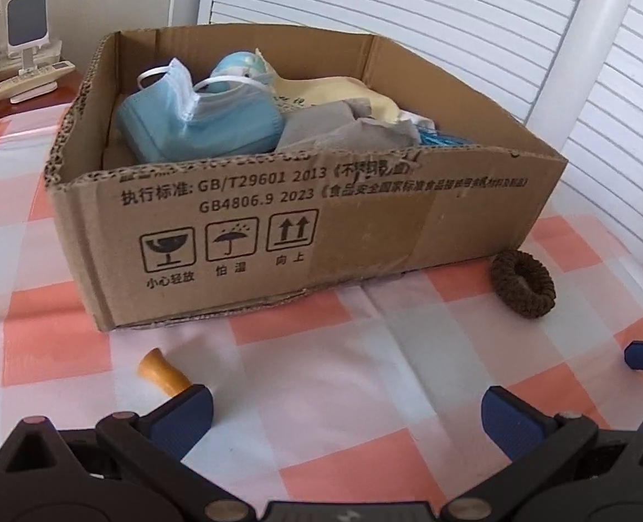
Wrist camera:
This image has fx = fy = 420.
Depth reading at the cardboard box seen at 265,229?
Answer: 0.153 metres.
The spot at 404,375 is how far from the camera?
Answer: 0.172 metres.
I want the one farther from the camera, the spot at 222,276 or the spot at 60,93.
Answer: The spot at 60,93.
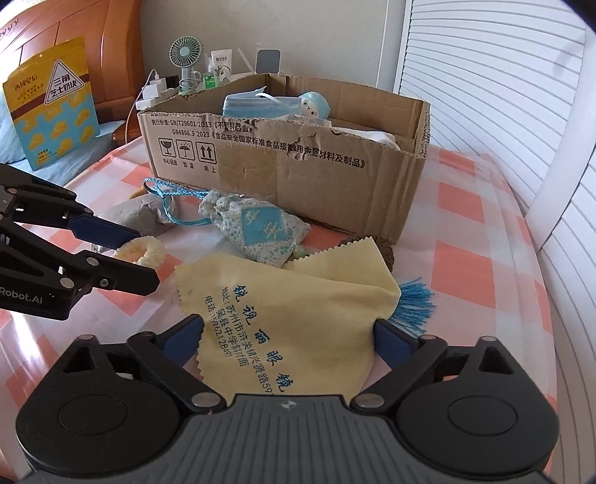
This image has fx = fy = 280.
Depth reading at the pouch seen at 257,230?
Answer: 0.185 metres.
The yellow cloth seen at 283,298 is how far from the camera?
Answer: 0.146 metres.
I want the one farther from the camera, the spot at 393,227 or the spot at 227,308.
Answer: The spot at 393,227.
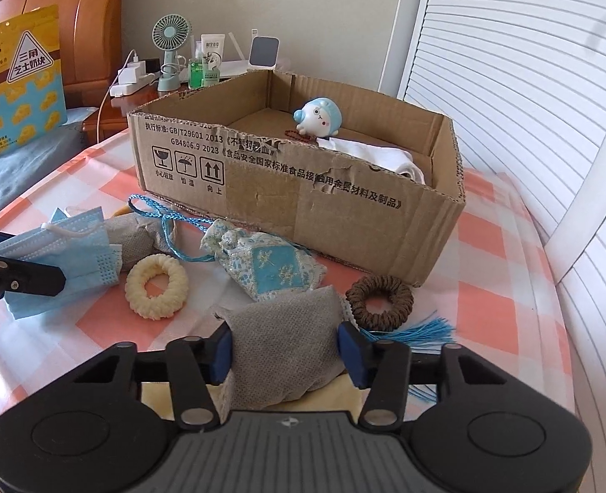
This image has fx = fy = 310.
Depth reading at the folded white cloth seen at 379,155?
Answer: 0.311 metres.
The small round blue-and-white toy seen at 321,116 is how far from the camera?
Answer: 0.314 metres.
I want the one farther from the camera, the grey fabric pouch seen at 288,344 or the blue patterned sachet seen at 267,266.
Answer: The blue patterned sachet.
